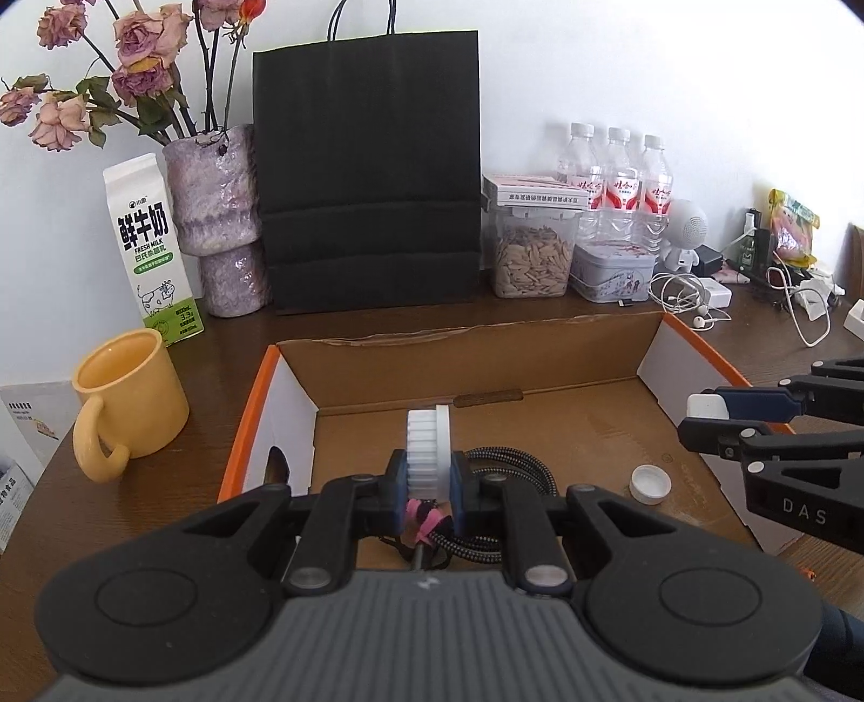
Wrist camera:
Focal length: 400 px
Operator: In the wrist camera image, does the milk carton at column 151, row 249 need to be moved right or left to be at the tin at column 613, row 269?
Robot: Right.
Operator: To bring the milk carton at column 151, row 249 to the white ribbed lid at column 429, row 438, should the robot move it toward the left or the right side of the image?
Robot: Right.
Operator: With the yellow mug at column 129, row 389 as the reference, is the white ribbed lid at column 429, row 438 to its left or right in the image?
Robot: Right.
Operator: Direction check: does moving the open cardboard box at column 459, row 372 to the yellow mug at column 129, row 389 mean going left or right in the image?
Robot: Left.
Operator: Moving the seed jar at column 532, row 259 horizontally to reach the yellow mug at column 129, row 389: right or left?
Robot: Left.
